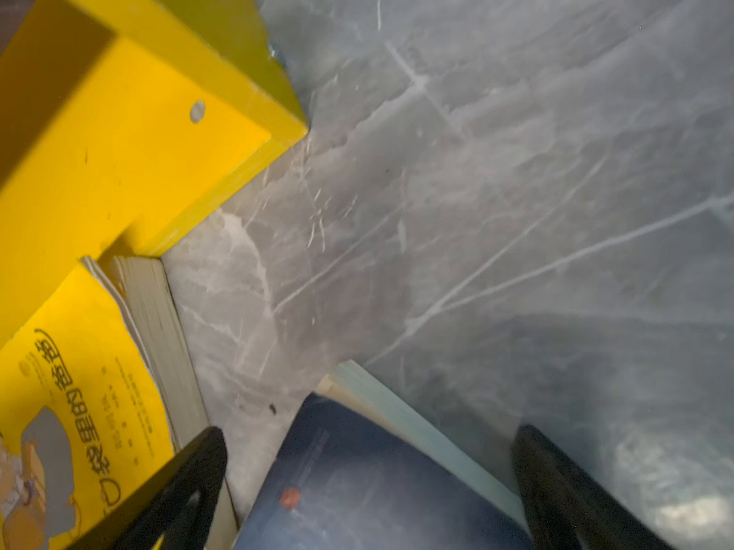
<question>please estimate depth for the yellow book at (57, 381)</question>
<answer>16.2 centimeters</answer>
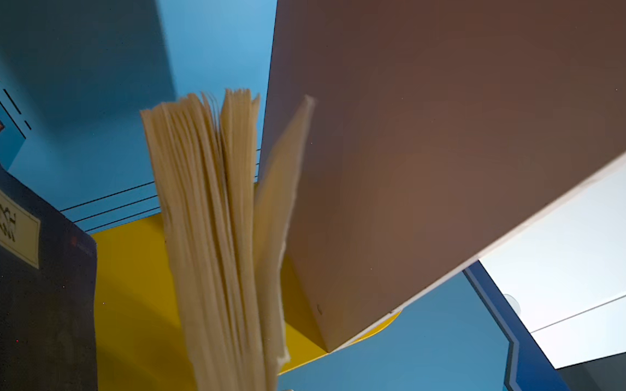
<question>please estimate depth for point (474, 115)</question>
<answer>14.3 centimeters</answer>
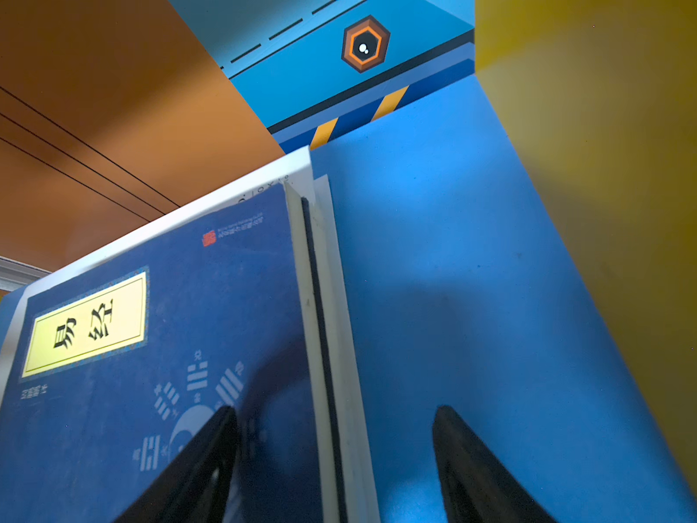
<question>please estimate depth for point (54, 469)</question>
<answer>12.2 centimeters</answer>
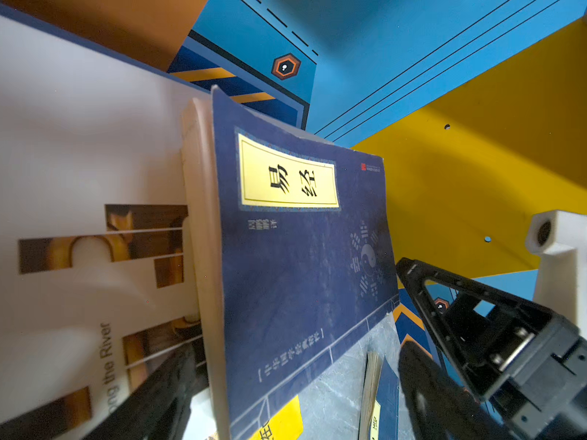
<question>please estimate depth for point (146, 144)</question>
<answer>12.5 centimeters</answer>
